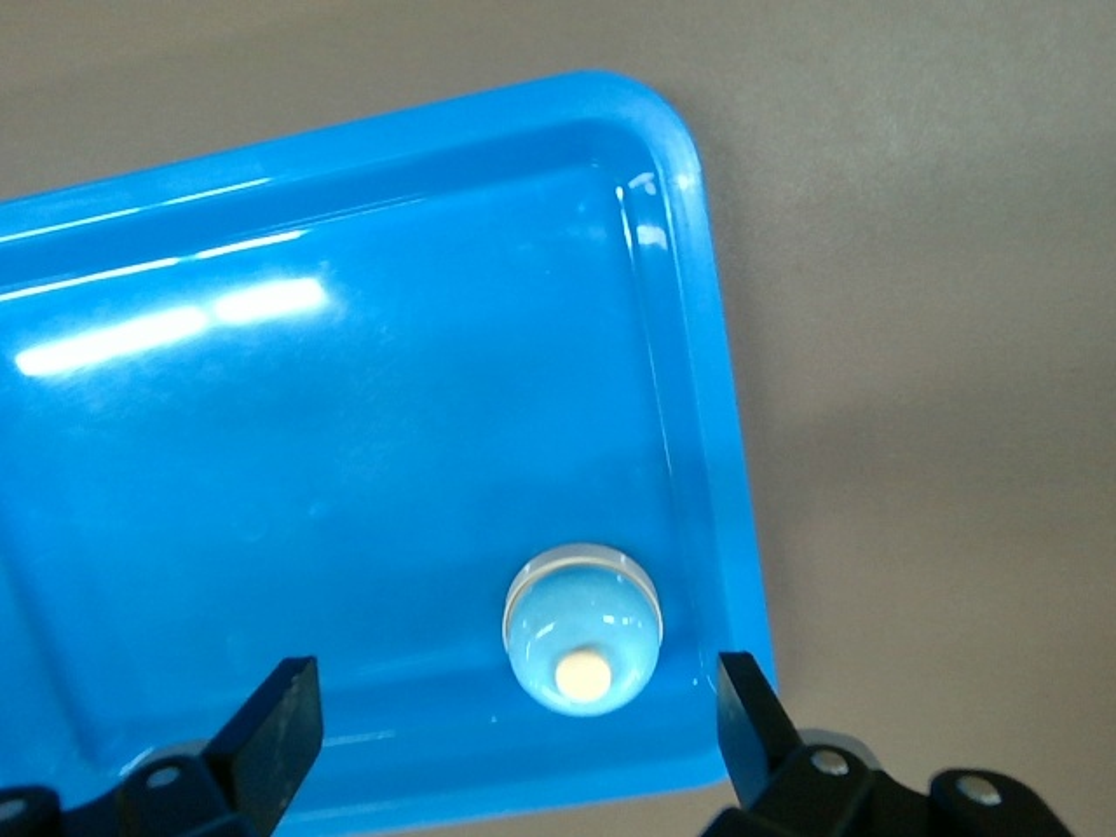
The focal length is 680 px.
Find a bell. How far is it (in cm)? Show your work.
Location: (583, 625)
Endpoints: (583, 544), (583, 715)
Span in the image = 715 − 544 = 171 px
True span ≈ 6.2 cm
Depth = focal length × true span / span in the image = 680 × 6.2 / 171 = 24.7 cm
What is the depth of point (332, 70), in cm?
23.8
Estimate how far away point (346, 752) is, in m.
0.292
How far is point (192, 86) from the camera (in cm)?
24.0
